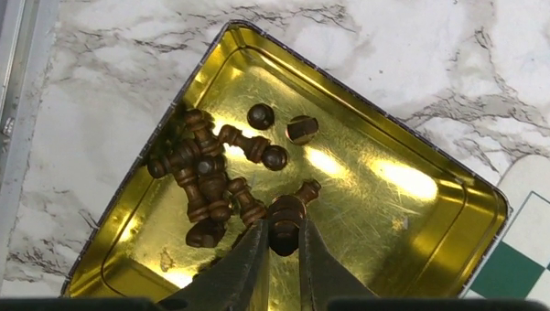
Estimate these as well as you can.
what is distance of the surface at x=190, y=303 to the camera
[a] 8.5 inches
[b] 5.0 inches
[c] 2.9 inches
c
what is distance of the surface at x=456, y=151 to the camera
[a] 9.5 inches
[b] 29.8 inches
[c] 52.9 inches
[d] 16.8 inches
a
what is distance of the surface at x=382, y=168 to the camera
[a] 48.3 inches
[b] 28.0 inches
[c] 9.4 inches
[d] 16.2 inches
c
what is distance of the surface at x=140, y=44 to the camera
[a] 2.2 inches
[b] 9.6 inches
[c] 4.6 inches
b
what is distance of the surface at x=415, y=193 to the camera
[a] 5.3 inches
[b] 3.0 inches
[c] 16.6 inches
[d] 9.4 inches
d
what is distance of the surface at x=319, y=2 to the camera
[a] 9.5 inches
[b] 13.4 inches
a
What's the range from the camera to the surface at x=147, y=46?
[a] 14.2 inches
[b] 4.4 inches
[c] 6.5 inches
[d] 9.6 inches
d
